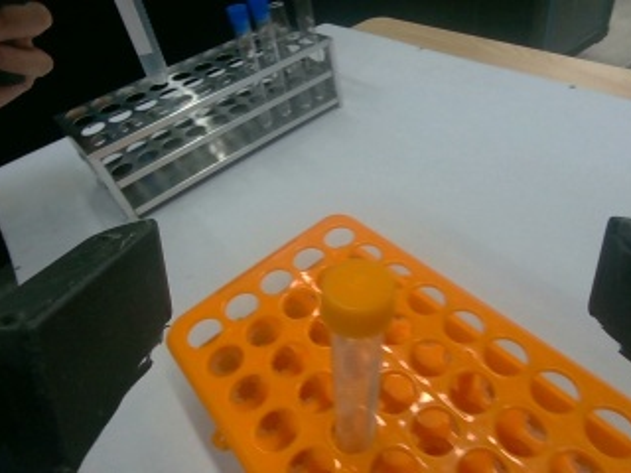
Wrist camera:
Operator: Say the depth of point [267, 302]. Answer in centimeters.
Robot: 22.3 cm
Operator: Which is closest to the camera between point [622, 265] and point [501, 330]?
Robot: Point [622, 265]
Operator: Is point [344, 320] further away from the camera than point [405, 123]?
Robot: Nope
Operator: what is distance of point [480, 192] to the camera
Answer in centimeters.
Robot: 32.1 cm
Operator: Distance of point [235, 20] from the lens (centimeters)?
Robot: 36.3 cm
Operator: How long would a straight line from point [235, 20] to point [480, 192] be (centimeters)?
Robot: 24.6 cm
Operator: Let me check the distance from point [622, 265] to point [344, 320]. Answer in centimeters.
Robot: 6.3 cm
